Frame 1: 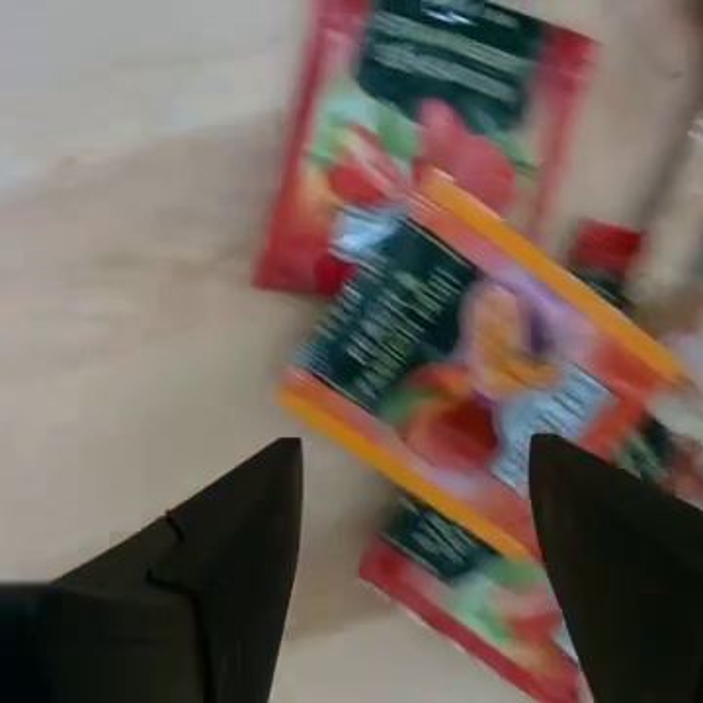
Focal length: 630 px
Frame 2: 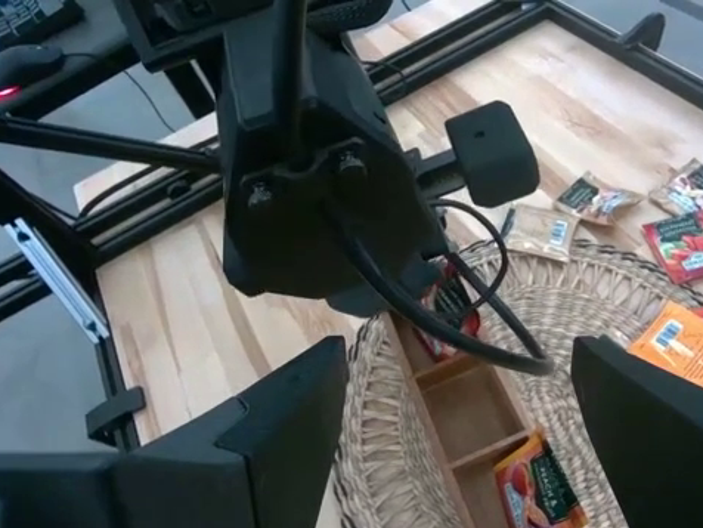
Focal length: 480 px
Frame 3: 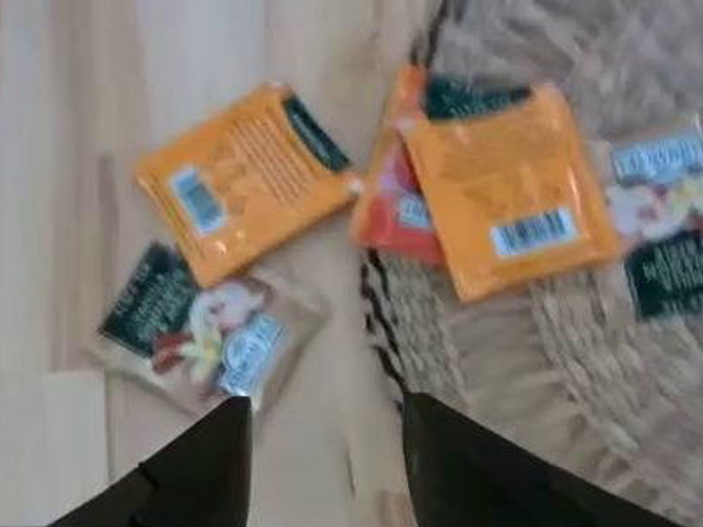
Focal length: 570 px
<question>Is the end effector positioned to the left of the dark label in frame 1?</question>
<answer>yes</answer>
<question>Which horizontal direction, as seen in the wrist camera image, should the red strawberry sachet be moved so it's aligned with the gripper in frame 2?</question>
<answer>left</answer>
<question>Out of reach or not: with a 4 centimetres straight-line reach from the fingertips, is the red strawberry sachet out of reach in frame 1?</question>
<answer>yes</answer>
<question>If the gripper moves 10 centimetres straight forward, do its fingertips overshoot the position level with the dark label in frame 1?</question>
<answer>yes</answer>
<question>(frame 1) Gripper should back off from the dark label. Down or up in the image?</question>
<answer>down</answer>
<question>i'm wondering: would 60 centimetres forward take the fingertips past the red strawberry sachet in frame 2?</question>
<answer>yes</answer>
